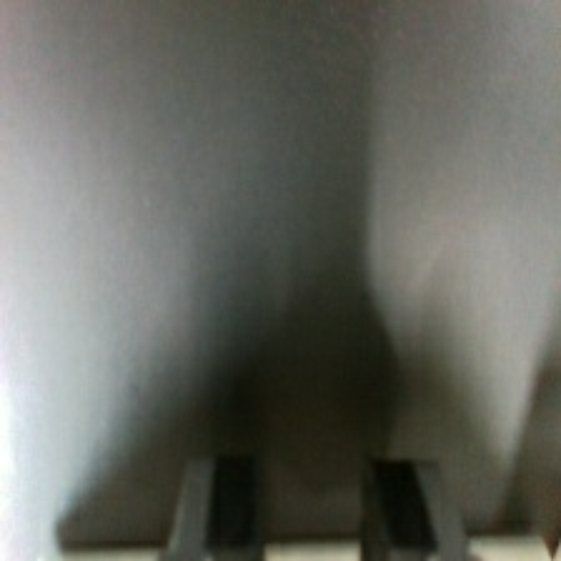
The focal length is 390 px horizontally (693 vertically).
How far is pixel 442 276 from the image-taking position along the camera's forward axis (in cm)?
7.5

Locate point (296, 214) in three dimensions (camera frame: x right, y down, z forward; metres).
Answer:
(0.002, -0.006, 0.070)

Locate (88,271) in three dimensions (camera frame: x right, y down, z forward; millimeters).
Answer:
(-35, 0, 71)

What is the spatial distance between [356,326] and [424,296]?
1.3 cm

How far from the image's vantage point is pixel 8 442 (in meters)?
0.082

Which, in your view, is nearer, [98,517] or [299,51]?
[299,51]

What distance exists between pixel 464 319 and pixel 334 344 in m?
0.026

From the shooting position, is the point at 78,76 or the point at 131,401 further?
the point at 131,401

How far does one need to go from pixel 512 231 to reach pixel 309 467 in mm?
49

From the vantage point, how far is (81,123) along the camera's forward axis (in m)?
0.063

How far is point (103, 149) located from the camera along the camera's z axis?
0.064 metres

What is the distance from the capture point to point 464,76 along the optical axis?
0.209 ft

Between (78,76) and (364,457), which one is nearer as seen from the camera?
(78,76)

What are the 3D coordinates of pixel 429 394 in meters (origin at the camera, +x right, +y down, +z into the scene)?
(0.031, 0.014, 0.084)

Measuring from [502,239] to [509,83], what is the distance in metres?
0.017

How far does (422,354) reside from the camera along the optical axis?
0.265 ft

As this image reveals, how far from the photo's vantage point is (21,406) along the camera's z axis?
0.080 m

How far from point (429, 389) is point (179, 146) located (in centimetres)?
5.7

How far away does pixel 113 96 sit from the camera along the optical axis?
62 millimetres

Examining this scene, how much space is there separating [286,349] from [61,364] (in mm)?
44

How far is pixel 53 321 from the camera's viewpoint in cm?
7.4
